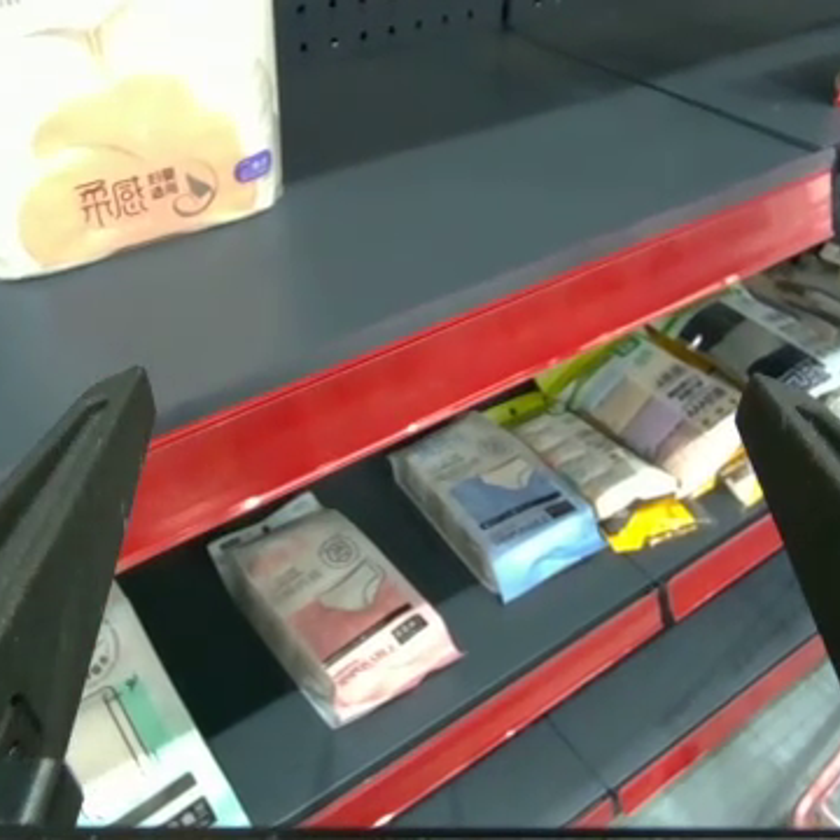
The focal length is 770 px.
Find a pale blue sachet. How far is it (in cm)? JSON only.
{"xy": [500, 505], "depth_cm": 73.9}
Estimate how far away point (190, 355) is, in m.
0.308
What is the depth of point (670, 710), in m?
1.039
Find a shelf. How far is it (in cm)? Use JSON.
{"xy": [418, 234], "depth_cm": 37.4}
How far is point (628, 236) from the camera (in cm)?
37.5
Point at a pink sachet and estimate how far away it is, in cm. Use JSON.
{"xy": [337, 612], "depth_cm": 66.6}
